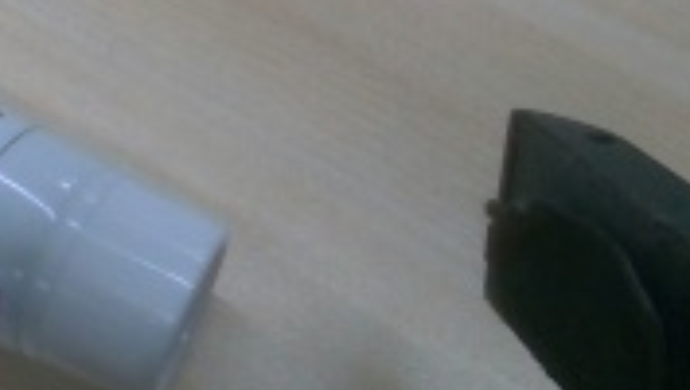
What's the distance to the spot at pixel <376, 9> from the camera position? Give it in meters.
0.165 m from the camera.
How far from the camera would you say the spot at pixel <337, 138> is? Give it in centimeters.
15.2 cm.
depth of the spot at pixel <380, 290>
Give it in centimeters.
It's about 14.3 cm away.
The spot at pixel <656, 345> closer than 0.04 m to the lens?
No.
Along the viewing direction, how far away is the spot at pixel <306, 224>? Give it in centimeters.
The spot at pixel <306, 224> sits about 14.5 cm away.
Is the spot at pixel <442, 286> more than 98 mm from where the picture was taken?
Yes.
